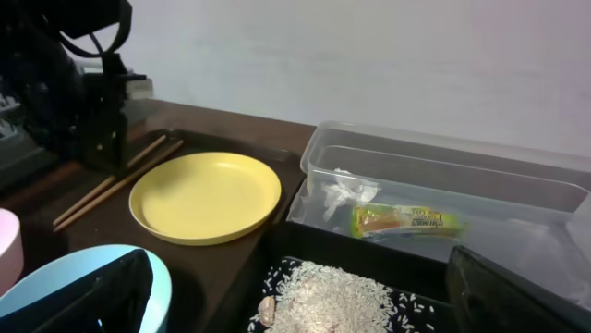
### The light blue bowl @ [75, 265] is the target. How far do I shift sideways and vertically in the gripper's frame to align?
Left by 179 millimetres, then down by 104 millimetres

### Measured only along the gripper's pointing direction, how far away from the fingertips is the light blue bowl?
~114 millimetres

